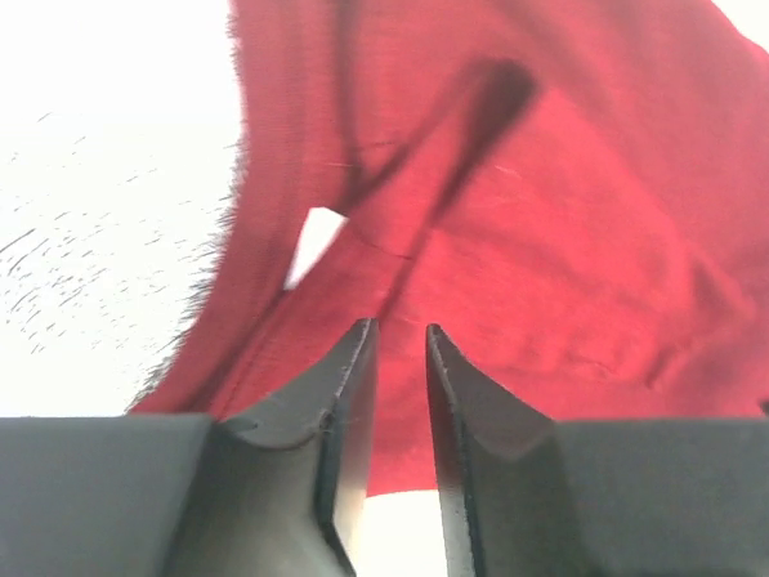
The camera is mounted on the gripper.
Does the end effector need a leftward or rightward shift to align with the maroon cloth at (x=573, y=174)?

My answer: right.

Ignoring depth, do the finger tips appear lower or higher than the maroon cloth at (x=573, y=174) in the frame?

The finger tips are lower in the frame.

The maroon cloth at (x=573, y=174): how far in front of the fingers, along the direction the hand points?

Roughly 6.4 cm ahead of the tips.

